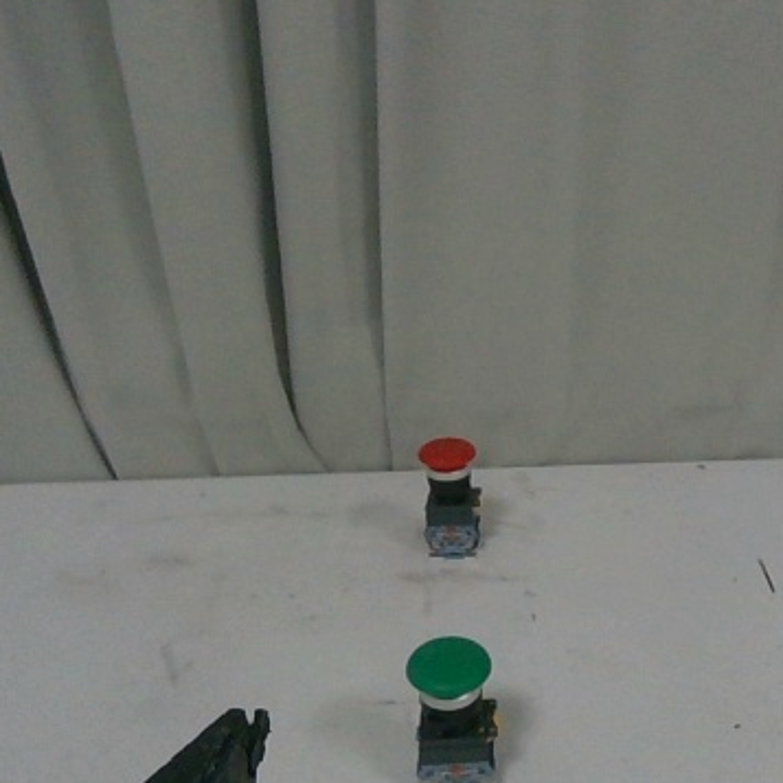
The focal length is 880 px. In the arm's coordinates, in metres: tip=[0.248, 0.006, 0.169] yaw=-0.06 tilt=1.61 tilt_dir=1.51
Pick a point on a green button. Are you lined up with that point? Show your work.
Green button: pixel (448, 670)
Where the gripper would land if lowered vertically: below the picture
Offset right in the picture ≈ -0.042 m
Offset up in the picture ≈ 0.238 m
Picture right, in the arm's axes = (cos(yaw), sin(yaw)) = (cos(-0.06), sin(-0.06)) = (0.998, -0.060)
Picture up, in the arm's axes = (-sin(yaw), cos(yaw)) = (0.060, 0.998)
Move = offset right × picture right + offset up × picture up = -0.042 × (0.998, -0.060) + 0.238 × (0.060, 0.998) = (-0.028, 0.240) m
New position = tip + move = (0.248, 0.006) + (-0.028, 0.240) = (0.220, 0.246) m
Length of the move = √((-0.028)² + 0.240²) = 0.242 m
Lined up (within 0.02 m)? 0.242 ≥ 0.02, so no
